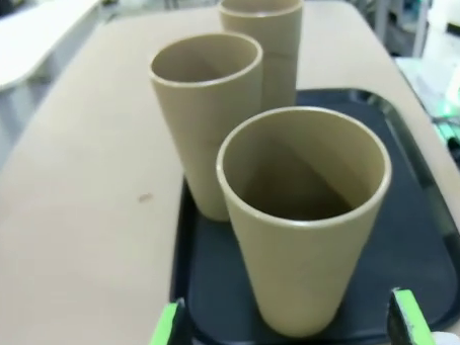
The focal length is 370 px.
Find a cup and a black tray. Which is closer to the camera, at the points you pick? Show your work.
Cup: at (305, 173), depth ≈ 24.0 cm
Black tray: at (415, 251), depth ≈ 31.8 cm
Comparison: 24.0 < 31.8
Answer: cup
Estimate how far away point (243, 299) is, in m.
0.30
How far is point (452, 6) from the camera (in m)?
0.58
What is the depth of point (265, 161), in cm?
22.6
